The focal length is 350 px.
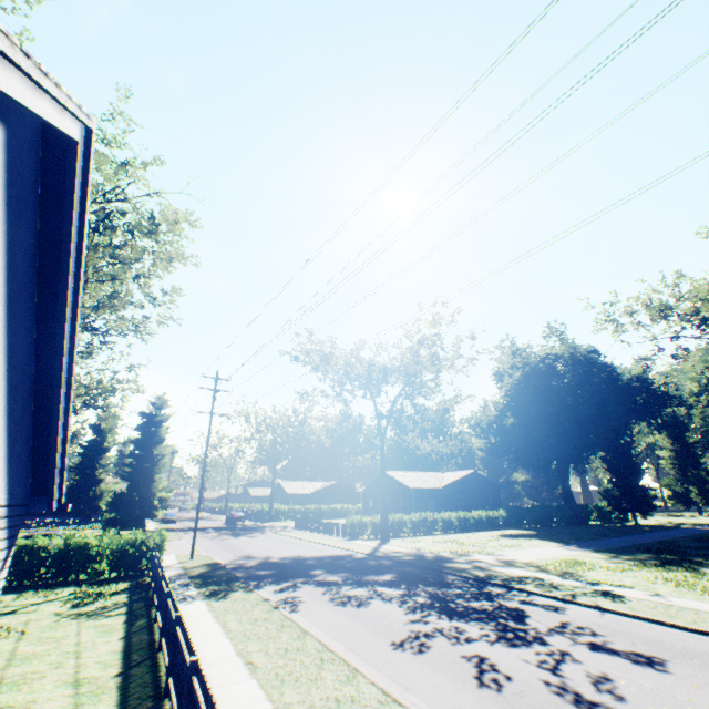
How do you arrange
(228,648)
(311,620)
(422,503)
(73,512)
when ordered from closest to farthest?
1. (228,648)
2. (311,620)
3. (422,503)
4. (73,512)

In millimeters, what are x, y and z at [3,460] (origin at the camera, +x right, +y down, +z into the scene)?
(-5034, 1519, 5090)

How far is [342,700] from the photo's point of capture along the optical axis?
20.5 ft

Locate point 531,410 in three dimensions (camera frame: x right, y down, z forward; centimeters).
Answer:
(2097, 664, 4206)

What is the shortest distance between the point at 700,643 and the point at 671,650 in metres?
1.19

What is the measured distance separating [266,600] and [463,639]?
6870 mm

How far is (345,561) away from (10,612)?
14.5 metres

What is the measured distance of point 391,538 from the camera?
3147 centimetres

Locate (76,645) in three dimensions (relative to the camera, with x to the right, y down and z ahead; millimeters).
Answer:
(-7094, 7434, 9062)

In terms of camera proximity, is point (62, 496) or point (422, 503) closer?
point (62, 496)

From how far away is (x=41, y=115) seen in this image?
3205mm

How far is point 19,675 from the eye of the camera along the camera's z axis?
7.54m

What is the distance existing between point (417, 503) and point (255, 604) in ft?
132

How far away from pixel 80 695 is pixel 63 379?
244 inches

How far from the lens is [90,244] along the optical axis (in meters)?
19.8

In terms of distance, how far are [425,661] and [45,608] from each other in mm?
13061

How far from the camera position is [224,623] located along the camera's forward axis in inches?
403

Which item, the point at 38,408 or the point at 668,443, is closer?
the point at 38,408

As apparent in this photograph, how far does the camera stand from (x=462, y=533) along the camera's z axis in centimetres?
3547

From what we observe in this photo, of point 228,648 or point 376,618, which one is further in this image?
point 376,618

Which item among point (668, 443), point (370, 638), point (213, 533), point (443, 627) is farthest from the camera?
point (668, 443)

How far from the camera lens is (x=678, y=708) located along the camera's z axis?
6.07 m

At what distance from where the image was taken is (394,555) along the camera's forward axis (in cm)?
2177
